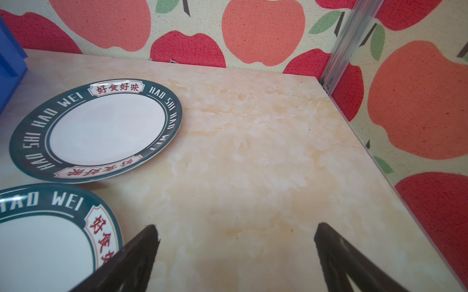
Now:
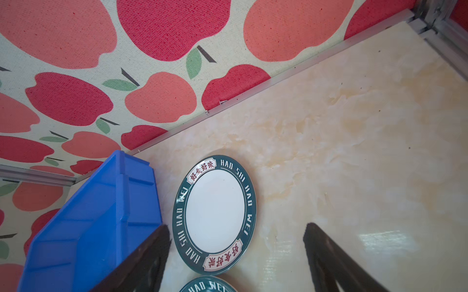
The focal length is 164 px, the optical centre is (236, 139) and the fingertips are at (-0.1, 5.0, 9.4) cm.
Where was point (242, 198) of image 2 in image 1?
[162, 122]
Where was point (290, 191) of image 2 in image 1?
[217, 133]
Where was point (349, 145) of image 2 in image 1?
[274, 117]
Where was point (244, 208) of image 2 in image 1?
[160, 130]
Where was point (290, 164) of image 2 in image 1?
[224, 115]
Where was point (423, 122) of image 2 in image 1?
[317, 120]
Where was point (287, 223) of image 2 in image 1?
[205, 155]
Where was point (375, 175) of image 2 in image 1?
[287, 138]
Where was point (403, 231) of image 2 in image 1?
[298, 173]
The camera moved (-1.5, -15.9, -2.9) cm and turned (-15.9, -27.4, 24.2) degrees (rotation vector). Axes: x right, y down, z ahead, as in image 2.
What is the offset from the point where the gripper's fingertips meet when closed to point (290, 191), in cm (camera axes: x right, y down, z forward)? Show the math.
In image 1: (217, 133)
Lens distortion: small
With the camera's turn undone = (217, 133) rotated by (15.9, 27.4, -24.2) degrees = (286, 76)
Parallax in y = 76 - 191 = -115 px
Pixels from centre = 76 - 139 = -63 px
Depth = (focal length × move down - pixels from centre × move ahead) / parallax = (164 × (-15.9) - (-63) × (-2.9)) / (-115) = (-2607.6 - 182.7) / (-115) = -2790.3 / (-115) = 24.3 cm
Right of the camera ≈ 8.1 cm
Down from the camera ≈ 7.3 cm
Offset = (right, down, depth) - fingertips = (8.1, 7.3, 24.3) - (-0.1, 5.0, 9.4) = (8.2, 2.3, 14.9) cm
Between the fingers? no
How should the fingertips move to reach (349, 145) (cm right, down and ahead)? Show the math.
In image 1: (274, 117)
Lens distortion: small
With the camera's turn undone = (274, 117) rotated by (15.9, 27.4, -24.2) degrees = (353, 14)
Parallax in y = 14 - 145 = -131 px
Pixels from centre = 14 - 139 = -125 px
Depth = (focal length × move down - pixels from centre × move ahead) / parallax = (164 × (-15.9) - (-125) × (-2.9)) / (-131) = (-2607.6 - 362.5) / (-131) = -2970.1 / (-131) = 22.7 cm
Right of the camera = (x - centre x) × depth / focal length = (349 - 236) × 22.7 / 164 = 15.6 cm
Down from the camera = (y - centre y) × depth / focal length = (145 - 139) × 22.7 / 164 = 0.8 cm
Offset = (right, down, depth) - fingertips = (15.6, 0.8, 22.7) - (-0.1, 5.0, 9.4) = (15.7, -4.2, 13.3) cm
Between the fingers? no
